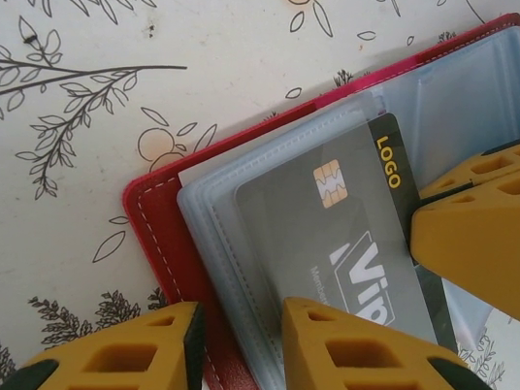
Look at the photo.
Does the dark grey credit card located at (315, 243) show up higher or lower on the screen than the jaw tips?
higher
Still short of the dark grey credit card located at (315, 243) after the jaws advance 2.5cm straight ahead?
no
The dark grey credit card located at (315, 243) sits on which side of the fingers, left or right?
right
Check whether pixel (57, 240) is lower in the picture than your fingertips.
no
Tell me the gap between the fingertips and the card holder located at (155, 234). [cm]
3.0
